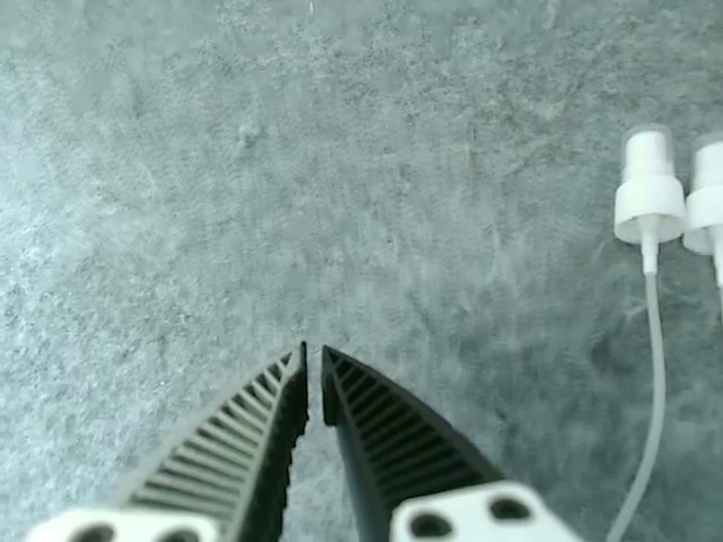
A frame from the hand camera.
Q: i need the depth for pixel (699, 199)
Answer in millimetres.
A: 159 millimetres
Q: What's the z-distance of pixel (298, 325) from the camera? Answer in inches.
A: 7.5 inches
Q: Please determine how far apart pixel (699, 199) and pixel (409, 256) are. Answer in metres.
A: 0.094 metres
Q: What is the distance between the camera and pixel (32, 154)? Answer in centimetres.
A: 24.4 centimetres
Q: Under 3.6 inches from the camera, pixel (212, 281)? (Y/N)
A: N
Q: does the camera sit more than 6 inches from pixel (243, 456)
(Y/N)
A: N
